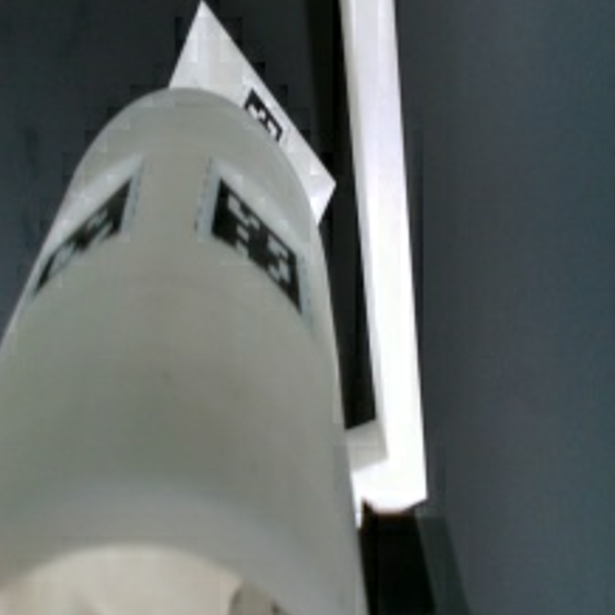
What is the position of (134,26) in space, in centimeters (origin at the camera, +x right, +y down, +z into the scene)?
(-8.9, -8.2, 23.2)

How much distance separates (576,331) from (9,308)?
1.097 feet

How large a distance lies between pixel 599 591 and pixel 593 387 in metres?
0.09

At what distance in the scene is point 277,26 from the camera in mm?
238

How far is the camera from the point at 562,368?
0.28 m

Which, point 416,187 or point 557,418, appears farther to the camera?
point 557,418

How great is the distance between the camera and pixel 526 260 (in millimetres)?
269

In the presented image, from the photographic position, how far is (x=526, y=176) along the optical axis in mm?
261

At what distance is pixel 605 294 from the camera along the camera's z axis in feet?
0.91

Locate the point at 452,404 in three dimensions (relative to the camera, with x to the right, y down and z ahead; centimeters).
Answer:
(9.2, 3.5, 28.0)

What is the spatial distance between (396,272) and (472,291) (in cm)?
6.7

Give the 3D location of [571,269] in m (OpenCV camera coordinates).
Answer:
(0.162, -0.013, 0.273)

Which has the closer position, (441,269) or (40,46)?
(40,46)

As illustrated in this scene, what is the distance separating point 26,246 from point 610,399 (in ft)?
1.17

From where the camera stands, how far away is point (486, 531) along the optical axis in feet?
0.97

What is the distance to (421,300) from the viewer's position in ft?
0.88

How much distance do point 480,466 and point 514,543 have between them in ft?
0.14

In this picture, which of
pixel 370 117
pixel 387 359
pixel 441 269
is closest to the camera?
pixel 370 117

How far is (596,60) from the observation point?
0.836ft

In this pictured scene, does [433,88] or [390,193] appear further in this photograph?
[433,88]

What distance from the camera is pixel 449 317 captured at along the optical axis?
27.1 cm

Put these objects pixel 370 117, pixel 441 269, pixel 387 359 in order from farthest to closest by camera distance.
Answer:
pixel 441 269 → pixel 387 359 → pixel 370 117

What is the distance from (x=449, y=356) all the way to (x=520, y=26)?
11.3 cm
